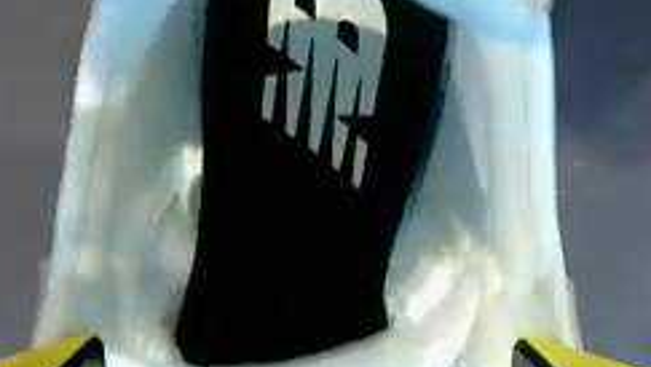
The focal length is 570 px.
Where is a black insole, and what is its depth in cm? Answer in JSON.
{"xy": [287, 164], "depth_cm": 14.2}
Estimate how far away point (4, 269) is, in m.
0.206
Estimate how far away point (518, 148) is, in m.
0.100
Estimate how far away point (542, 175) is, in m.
0.101
